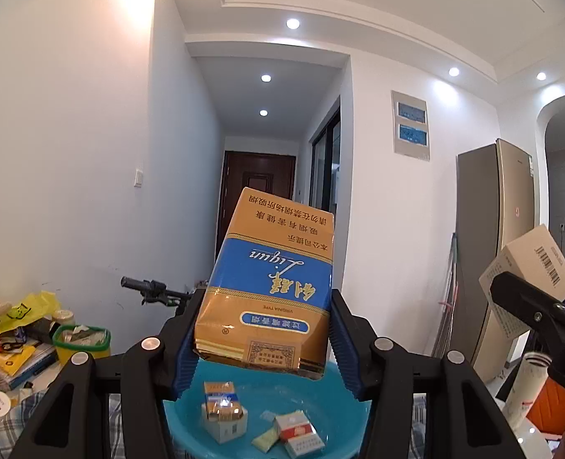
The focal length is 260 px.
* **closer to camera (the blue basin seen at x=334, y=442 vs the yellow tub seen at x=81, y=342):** The blue basin.
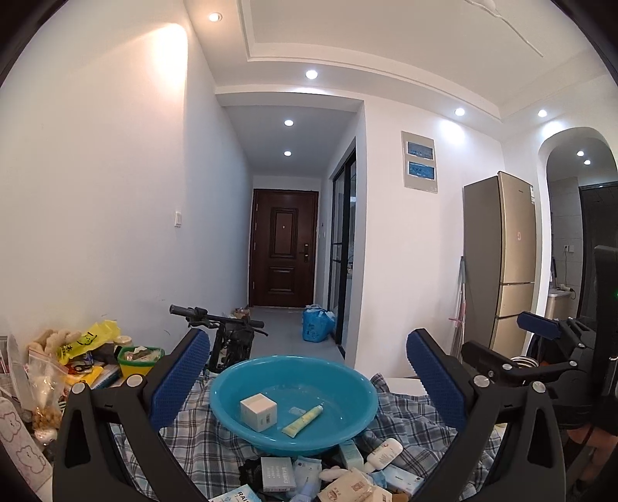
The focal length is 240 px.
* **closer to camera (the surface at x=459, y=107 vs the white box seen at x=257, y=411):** The white box seen at x=257, y=411.
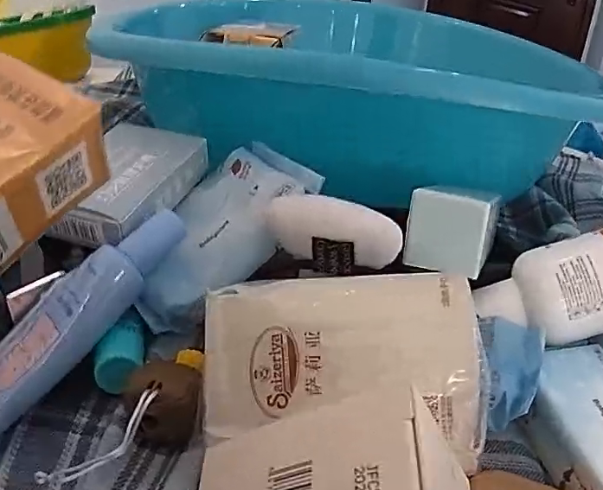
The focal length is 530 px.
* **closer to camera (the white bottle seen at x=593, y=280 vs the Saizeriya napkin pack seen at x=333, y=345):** The Saizeriya napkin pack.
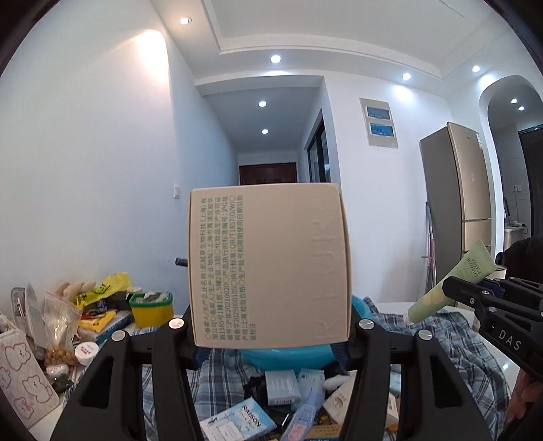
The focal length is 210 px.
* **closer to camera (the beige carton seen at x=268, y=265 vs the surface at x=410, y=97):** The beige carton seen at x=268, y=265.
